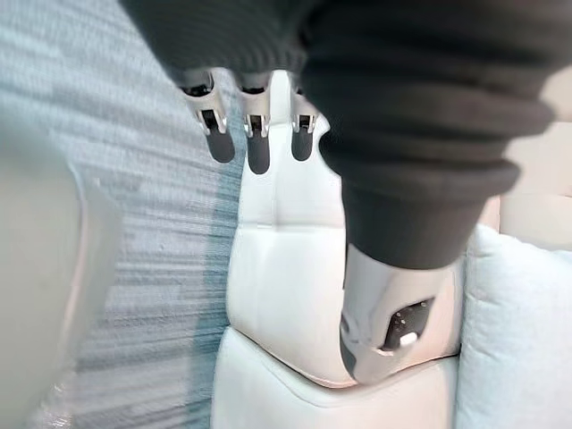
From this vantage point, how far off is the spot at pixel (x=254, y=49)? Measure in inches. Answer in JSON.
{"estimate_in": 2.5}
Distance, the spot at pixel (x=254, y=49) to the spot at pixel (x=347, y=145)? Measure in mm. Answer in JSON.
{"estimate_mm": 32}
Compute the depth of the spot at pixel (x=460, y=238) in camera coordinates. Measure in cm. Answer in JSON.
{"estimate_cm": 6.3}
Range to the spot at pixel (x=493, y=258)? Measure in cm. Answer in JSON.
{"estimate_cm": 48.6}
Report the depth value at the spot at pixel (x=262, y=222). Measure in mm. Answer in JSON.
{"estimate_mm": 555}
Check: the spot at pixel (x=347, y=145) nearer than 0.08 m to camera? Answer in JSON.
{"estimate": true}
